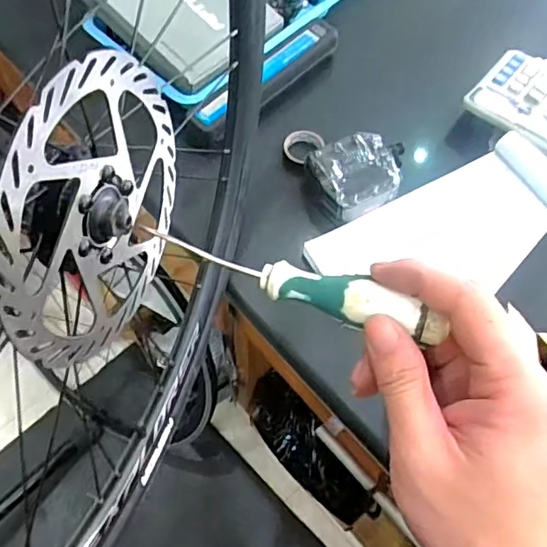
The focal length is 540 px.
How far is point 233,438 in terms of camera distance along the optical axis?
138.5 centimetres

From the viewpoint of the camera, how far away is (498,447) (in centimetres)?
20.0

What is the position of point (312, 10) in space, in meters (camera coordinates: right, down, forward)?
(0.055, -0.377, 0.778)

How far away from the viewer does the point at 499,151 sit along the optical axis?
0.68 m

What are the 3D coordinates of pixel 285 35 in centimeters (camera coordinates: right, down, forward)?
(1.6, -32.2, 73.3)

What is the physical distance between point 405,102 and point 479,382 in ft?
2.33

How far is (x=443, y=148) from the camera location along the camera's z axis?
726 mm

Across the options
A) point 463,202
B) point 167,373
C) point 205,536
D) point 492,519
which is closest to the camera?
point 492,519

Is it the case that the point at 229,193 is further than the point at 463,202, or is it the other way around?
the point at 463,202

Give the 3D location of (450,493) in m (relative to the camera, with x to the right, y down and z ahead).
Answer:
(0.067, 0.084, 0.207)

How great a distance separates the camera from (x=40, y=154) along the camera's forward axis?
219mm

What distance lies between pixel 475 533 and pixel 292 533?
1.21m

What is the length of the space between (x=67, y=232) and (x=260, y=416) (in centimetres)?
99.2

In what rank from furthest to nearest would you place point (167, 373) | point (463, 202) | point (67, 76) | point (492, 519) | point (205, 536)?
point (205, 536) > point (463, 202) > point (167, 373) > point (67, 76) > point (492, 519)

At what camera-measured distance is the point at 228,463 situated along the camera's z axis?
4.374 feet

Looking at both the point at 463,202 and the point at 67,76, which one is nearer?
the point at 67,76

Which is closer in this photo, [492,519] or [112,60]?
[492,519]

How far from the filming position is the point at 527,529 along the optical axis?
207 millimetres

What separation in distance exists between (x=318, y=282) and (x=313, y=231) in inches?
15.77

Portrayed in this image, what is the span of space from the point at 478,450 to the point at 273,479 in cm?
120.5

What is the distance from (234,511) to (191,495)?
0.11 meters

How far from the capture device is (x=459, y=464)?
0.21 m

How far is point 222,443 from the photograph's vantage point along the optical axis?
1349 millimetres
